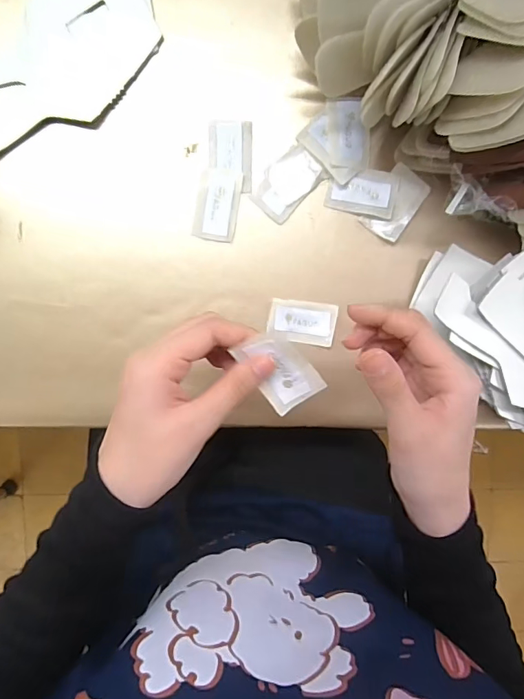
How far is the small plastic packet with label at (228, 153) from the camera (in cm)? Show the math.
Endpoints: (243, 121), (243, 193)
Real size ≈ 5.7 cm
Size in the image = 193 - 121 = 72 px
Focal length ≈ 450 px
Depth = focal length * real size / size in the image = 450 * 5.7 / 72 = 35.6 cm
